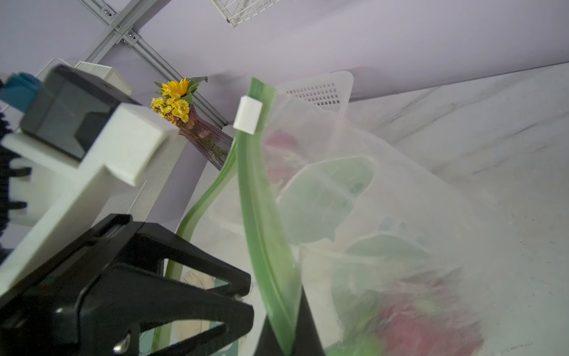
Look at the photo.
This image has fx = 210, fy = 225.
* **point (147, 141) depth:** 9.3 centimetres
* **distance camera to point (532, 109):** 32.4 centimetres
* **nearer item, point (277, 71) vs point (385, 98):** point (385, 98)
